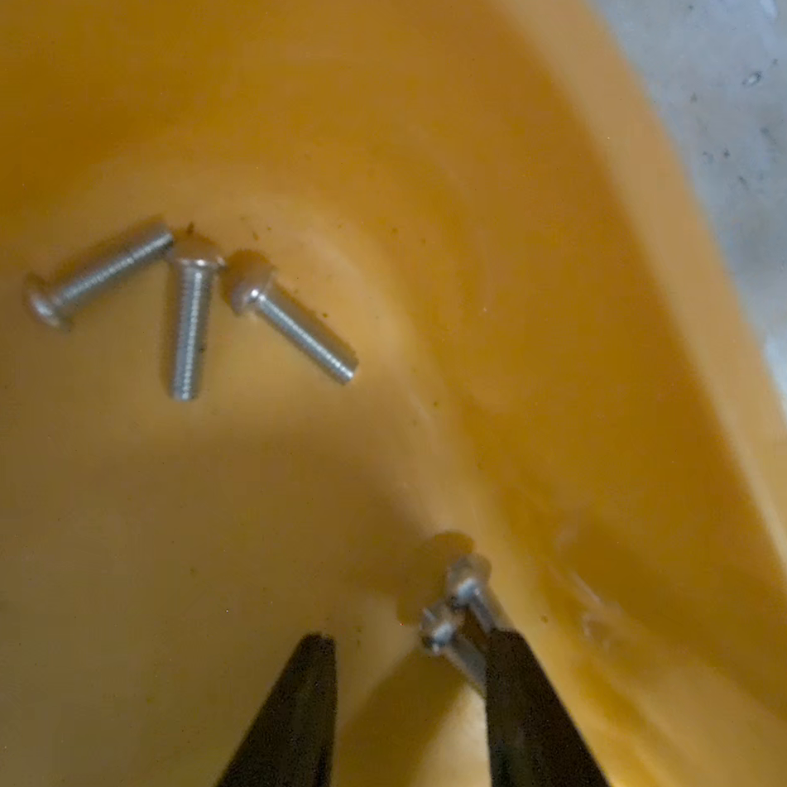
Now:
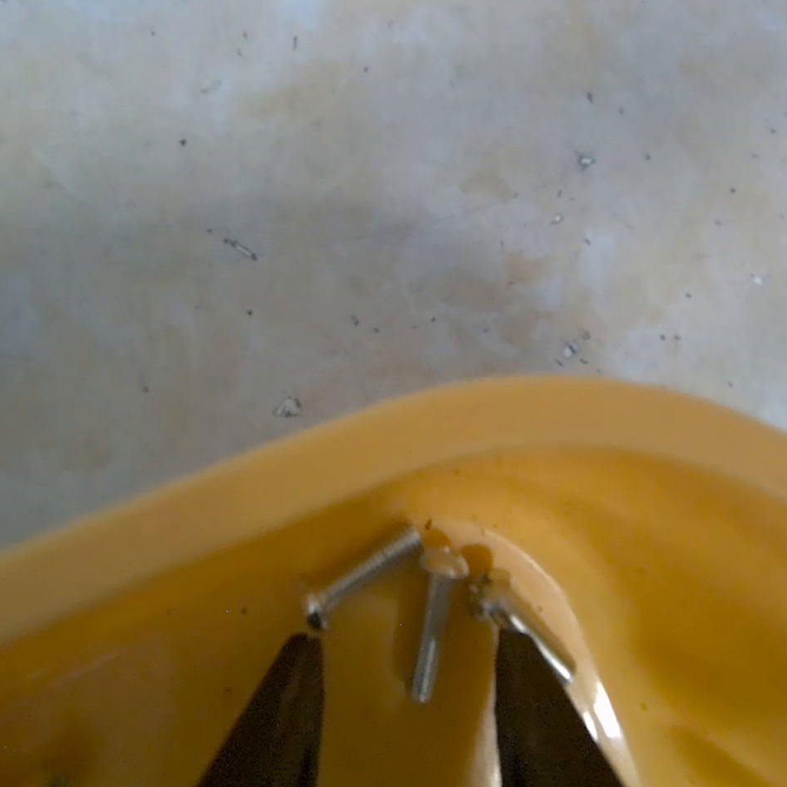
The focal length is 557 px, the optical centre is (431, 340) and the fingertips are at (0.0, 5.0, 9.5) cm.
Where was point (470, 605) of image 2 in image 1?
[231, 303]
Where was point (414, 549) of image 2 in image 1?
[160, 249]
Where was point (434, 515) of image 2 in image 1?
[198, 219]
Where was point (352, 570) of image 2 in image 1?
[94, 272]
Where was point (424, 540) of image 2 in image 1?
[175, 242]
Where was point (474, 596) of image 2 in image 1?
[230, 290]
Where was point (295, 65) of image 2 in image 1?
out of view
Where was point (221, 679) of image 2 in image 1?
out of view
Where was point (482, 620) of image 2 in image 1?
[245, 316]
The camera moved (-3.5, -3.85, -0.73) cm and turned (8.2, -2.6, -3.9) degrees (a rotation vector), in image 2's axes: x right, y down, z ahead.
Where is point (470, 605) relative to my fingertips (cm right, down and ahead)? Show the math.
In image 1: (231, 303)
Lens distortion: small, but non-square pixels can throw off triangulation
Depth: about 10.0 cm
Right of the camera: about 0.7 cm
Down from the camera: about 4.5 cm
From the fingertips = (right, down, depth) - fingertips = (0.7, 4.5, 10.0) - (0.0, 5.0, 9.5) = (0.7, -0.5, 0.5) cm
Between the fingers? maybe
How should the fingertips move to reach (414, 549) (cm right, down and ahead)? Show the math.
In image 1: (160, 249)
Lens distortion: small, but non-square pixels can throw off triangulation
Depth: about 10.0 cm
Right of the camera: about -0.3 cm
Down from the camera: about 3.5 cm
From the fingertips = (right, down, depth) - fingertips = (-0.3, 3.5, 10.0) - (0.0, 5.0, 9.5) = (-0.3, -1.5, 0.5) cm
Between the fingers? maybe
